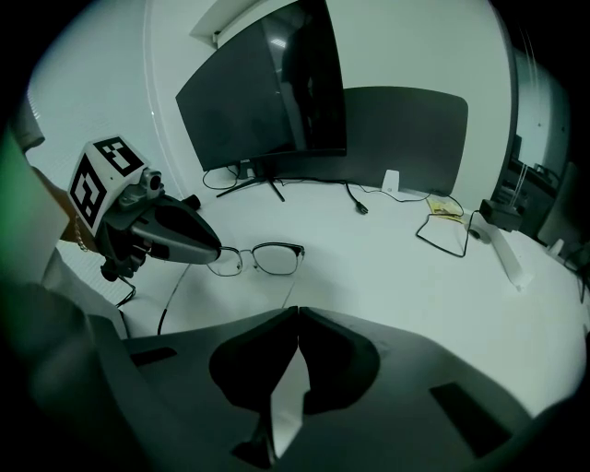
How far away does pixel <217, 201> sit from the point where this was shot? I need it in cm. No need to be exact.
It's about 48cm away.
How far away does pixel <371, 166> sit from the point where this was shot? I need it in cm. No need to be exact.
Estimated at 32cm.
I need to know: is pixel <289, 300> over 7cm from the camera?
yes
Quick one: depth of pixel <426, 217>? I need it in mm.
About 229mm from the camera.
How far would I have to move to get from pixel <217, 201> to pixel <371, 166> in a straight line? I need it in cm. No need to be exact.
Somewhere around 52cm.
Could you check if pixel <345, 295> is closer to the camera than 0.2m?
yes
